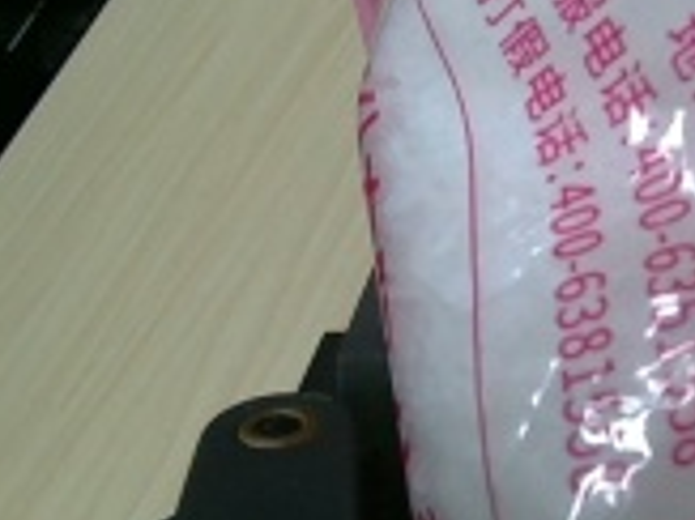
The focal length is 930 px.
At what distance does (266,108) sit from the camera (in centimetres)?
35.0

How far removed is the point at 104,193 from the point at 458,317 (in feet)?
1.14

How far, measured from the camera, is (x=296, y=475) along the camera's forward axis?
8.1cm

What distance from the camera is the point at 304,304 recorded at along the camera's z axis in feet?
0.96

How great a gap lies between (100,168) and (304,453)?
353 millimetres

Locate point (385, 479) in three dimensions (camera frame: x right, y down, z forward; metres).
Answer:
(0.004, 0.021, 0.091)

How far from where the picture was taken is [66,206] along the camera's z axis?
0.43 meters

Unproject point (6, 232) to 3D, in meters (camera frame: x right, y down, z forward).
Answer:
(-0.147, -0.012, 0.456)

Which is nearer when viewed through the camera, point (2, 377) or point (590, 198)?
point (590, 198)

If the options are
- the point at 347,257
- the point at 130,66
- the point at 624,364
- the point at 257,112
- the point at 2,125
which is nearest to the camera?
the point at 624,364

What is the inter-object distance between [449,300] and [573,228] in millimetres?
13

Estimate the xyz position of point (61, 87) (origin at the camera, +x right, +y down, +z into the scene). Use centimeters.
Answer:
(-13.0, -8.1, 48.0)

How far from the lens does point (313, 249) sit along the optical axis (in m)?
0.30

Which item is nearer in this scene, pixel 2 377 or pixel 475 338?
pixel 475 338

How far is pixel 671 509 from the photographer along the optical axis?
0.193ft

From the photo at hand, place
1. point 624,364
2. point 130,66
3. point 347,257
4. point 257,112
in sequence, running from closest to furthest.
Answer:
point 624,364
point 347,257
point 257,112
point 130,66

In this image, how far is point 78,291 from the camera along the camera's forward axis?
1.281ft

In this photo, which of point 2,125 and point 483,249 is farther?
point 2,125

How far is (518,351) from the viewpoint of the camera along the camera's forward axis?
7.3 centimetres

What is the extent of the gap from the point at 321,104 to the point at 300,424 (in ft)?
0.81

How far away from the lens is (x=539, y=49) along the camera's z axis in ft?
0.27

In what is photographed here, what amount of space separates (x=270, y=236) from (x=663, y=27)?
25.1cm

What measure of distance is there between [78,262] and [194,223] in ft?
0.23
